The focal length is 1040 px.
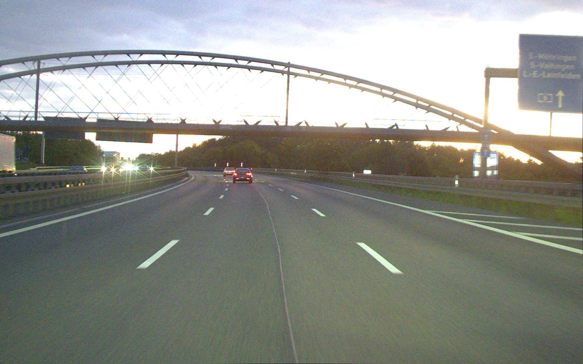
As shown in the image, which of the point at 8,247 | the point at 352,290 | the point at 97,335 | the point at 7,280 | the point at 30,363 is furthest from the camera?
the point at 8,247

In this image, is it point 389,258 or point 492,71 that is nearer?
point 389,258

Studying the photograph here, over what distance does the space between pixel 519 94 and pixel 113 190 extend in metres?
27.2

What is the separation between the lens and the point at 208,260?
16932mm

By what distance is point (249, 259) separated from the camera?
17201mm

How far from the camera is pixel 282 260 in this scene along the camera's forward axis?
17.0 meters

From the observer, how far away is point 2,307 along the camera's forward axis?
11.3m

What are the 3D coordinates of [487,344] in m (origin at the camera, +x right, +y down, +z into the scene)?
(1.72, 1.44, 9.05)

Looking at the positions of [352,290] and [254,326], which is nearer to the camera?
[254,326]

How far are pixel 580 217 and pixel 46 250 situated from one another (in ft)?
55.8

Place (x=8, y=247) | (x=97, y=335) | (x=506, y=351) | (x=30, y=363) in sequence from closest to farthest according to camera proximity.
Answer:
(x=30, y=363), (x=506, y=351), (x=97, y=335), (x=8, y=247)

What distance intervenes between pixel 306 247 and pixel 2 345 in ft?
36.3

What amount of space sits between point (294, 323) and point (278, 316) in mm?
358

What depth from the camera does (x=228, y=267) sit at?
15842 millimetres

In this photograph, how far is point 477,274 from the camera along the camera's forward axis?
48.8 feet

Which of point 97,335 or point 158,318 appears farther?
point 158,318

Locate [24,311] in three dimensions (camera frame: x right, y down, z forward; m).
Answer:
(-2.78, 1.39, 10.89)

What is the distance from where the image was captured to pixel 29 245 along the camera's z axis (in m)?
19.8

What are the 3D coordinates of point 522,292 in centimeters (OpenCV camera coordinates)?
(286, 140, 1281)

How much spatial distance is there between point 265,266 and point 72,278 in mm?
3148

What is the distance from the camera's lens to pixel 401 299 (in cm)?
1209

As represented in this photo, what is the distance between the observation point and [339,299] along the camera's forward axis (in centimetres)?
1207

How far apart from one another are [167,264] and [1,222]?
12.6 m
